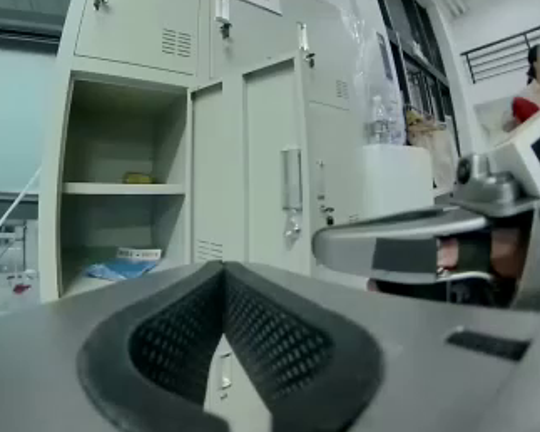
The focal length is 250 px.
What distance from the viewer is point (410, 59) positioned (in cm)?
303.9

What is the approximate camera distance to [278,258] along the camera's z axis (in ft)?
1.367

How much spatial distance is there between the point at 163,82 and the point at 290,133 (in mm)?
286

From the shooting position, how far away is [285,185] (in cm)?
39.4

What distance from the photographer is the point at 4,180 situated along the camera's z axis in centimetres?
72.0

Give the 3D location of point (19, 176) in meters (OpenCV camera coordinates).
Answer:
(-1.051, -0.090, 0.759)

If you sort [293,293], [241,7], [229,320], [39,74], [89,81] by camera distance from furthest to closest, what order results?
[39,74] > [241,7] > [89,81] > [229,320] > [293,293]

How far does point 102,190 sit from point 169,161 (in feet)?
0.791

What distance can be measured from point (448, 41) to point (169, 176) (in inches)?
245.91

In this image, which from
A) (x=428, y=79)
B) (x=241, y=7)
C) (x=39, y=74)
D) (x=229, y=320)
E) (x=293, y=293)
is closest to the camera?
(x=293, y=293)

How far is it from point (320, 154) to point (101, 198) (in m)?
0.708

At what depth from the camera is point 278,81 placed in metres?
0.375

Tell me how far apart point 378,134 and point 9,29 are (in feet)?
5.697

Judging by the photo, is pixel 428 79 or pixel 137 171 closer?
pixel 137 171

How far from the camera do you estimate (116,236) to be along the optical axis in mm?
767

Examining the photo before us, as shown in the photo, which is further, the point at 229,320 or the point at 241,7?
the point at 241,7

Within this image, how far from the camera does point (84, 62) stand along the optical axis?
1.059 ft

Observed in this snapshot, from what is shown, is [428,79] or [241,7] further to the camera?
[428,79]

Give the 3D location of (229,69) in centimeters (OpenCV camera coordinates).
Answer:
(-8.7, -34.0, 51.8)

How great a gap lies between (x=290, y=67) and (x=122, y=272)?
1.749 ft

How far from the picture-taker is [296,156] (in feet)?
1.219

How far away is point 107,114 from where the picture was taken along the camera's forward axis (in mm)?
677

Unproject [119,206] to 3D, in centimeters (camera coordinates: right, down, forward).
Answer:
(-49.6, -0.8, 76.1)
